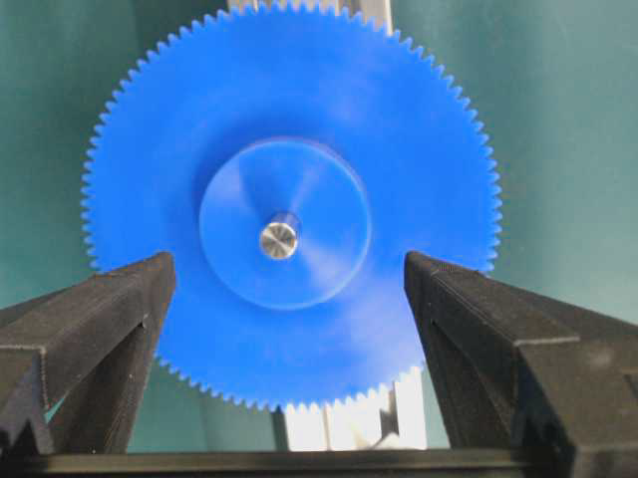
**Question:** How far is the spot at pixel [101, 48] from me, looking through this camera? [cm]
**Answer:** 26.9 centimetres.

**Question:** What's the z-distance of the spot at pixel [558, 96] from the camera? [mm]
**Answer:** 265 millimetres.

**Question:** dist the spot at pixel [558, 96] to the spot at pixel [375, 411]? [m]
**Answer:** 0.156 metres.

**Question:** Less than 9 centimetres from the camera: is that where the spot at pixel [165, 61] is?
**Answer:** No.

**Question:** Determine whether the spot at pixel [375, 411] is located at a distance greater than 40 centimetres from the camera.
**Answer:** No.

